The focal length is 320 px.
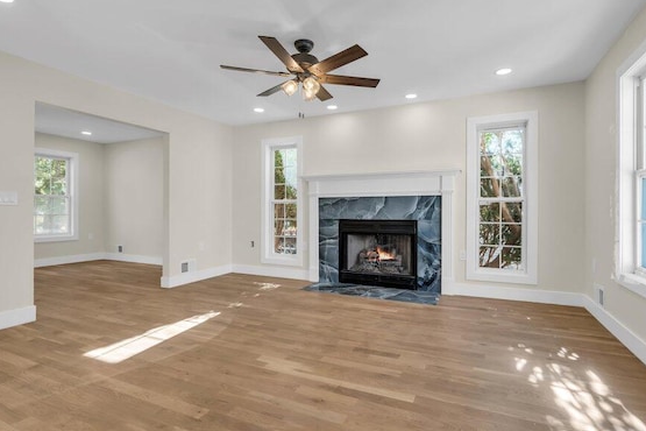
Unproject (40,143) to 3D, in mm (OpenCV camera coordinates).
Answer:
(-5468, -1388, 6407)

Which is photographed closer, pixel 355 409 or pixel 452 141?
pixel 355 409

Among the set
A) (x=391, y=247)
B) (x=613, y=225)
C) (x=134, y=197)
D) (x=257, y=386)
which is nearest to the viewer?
(x=257, y=386)

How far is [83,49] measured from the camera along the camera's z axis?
3.12m

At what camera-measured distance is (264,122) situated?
5.61 meters

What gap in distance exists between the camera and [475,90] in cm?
403

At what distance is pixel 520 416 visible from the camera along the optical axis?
1.77m

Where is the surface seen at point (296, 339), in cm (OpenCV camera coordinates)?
(-23, 109, 287)

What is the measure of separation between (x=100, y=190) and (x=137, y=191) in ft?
3.73

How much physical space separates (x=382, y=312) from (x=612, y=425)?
6.93 ft

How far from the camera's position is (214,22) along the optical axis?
2.64 metres

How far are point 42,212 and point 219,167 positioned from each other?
4.07 metres

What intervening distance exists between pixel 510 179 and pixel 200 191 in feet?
15.1

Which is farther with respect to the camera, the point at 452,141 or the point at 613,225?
the point at 452,141

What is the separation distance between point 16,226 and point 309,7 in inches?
138

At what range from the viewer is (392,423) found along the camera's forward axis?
1727 millimetres

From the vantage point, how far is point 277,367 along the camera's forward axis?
7.74 ft

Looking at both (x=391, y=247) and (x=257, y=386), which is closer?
(x=257, y=386)

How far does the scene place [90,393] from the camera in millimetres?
2056

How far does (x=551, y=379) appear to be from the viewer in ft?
7.07

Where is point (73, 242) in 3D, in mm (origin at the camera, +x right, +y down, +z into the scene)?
(-5317, 584, 7070)

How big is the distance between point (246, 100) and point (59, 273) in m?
4.70

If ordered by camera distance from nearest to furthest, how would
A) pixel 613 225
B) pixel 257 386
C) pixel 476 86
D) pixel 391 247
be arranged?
1. pixel 257 386
2. pixel 613 225
3. pixel 476 86
4. pixel 391 247
